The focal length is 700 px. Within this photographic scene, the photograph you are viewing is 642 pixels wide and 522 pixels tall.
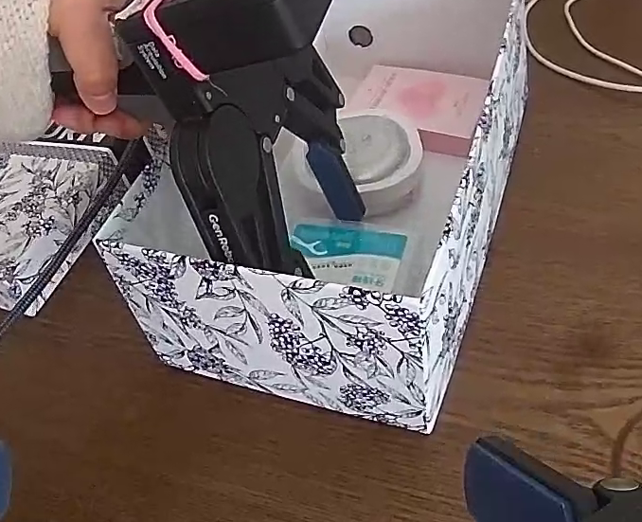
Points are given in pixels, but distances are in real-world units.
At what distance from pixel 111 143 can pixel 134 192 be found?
6.39 inches

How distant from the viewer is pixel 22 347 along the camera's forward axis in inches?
16.16

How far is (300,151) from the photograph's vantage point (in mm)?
438

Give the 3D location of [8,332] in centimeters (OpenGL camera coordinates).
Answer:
(-20.1, -4.6, -42.1)

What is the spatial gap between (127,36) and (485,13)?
28.1cm

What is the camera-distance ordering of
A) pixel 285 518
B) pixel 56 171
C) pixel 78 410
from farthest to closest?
pixel 56 171, pixel 78 410, pixel 285 518

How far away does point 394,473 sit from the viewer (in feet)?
1.05

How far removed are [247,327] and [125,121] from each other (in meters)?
0.11

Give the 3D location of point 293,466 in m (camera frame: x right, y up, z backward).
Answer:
(-0.012, -0.099, -0.331)

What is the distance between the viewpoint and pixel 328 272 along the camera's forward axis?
0.37m

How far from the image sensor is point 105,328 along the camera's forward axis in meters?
0.41

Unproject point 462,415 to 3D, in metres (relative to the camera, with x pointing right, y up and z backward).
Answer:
(0.070, -0.074, -0.334)

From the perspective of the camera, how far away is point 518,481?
0.11 metres

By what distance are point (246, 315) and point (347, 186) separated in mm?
112

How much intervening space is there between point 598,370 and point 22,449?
0.31 m

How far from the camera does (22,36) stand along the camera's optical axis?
26.1cm

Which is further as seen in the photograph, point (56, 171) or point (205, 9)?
point (56, 171)

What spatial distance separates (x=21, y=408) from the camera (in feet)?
1.24

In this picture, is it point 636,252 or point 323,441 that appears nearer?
point 323,441

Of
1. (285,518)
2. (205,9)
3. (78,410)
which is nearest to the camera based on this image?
(205,9)

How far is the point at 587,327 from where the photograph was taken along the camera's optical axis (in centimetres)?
35.4

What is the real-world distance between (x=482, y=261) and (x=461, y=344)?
0.158 ft

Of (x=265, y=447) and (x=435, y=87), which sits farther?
(x=435, y=87)
